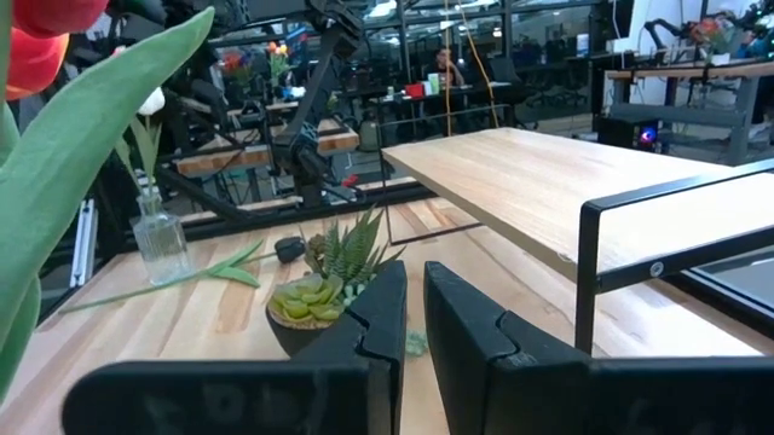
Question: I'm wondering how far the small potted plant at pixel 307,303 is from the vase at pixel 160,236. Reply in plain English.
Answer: They're about 0.343 metres apart.

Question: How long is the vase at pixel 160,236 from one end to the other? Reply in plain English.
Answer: Around 0.130 metres long.

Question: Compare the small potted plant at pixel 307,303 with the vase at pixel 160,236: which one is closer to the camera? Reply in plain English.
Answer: Looks like the small potted plant.

